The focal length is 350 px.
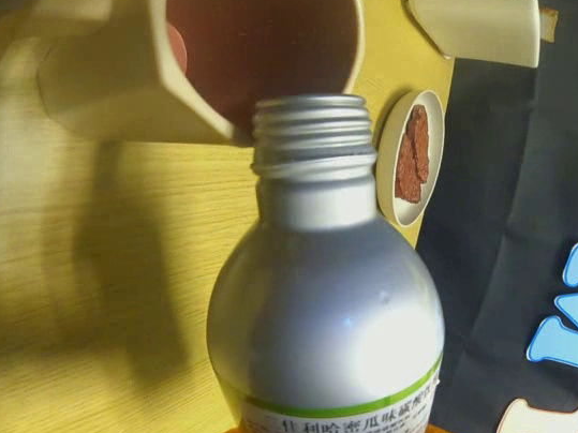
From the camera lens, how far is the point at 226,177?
259 millimetres

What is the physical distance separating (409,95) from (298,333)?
1.419 ft

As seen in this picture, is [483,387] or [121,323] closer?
[121,323]

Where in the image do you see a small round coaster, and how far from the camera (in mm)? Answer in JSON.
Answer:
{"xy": [410, 157], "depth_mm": 465}

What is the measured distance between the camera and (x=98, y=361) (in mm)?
186

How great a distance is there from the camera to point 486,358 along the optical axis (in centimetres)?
65.6

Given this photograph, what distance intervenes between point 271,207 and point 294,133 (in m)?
0.020

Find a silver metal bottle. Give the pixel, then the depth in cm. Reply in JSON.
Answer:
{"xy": [324, 308], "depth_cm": 6.8}

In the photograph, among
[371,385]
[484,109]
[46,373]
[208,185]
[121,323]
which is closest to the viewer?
[371,385]

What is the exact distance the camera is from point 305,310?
69 mm

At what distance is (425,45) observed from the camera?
45.6 cm

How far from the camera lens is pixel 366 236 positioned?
0.078m

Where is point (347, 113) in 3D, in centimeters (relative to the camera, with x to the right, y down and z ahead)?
(1.2, -2.7, 7.6)

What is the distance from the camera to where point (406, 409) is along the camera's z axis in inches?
2.82

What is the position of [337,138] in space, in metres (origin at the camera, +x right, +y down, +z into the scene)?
(0.010, -0.020, 0.075)

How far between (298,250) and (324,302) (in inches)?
0.57

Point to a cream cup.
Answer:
(204, 29)

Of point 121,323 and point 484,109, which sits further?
point 484,109

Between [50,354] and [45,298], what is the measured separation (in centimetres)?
4.0

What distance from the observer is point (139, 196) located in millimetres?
203
